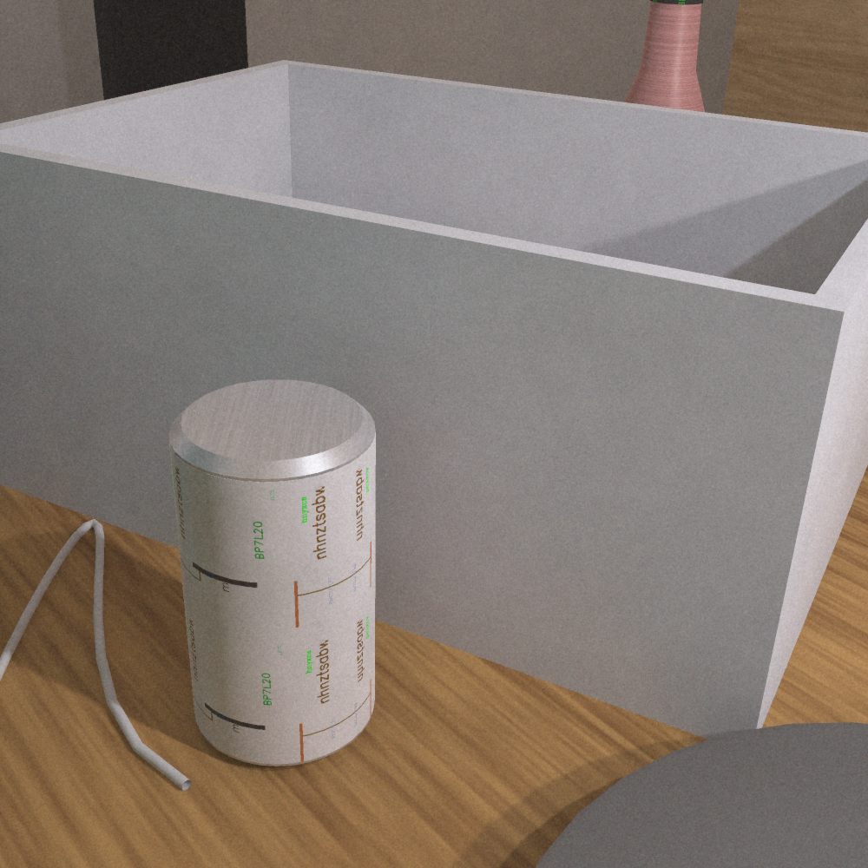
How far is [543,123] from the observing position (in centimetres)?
60.7

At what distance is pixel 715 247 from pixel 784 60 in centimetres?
200.2

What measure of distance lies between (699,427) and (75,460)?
29.9cm

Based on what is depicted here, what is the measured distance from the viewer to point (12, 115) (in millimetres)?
2979

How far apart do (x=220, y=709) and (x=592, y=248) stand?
1.159 feet

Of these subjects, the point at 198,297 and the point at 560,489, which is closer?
the point at 560,489

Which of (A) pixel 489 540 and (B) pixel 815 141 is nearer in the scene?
(A) pixel 489 540

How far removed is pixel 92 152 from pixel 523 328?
0.926ft

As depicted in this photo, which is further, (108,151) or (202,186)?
(108,151)

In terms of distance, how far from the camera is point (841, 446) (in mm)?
423

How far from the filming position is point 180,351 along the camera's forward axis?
456 millimetres

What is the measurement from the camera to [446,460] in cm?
41.3

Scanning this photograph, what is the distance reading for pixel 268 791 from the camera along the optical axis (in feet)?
1.24

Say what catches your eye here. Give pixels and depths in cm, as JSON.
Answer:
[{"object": "can", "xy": [278, 567], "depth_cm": 34.5}]

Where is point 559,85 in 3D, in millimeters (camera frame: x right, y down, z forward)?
(402, -1118, 3563)

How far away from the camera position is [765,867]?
34.5 centimetres

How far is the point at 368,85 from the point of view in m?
0.65

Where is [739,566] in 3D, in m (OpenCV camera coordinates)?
(0.102, 0.044, 0.371)
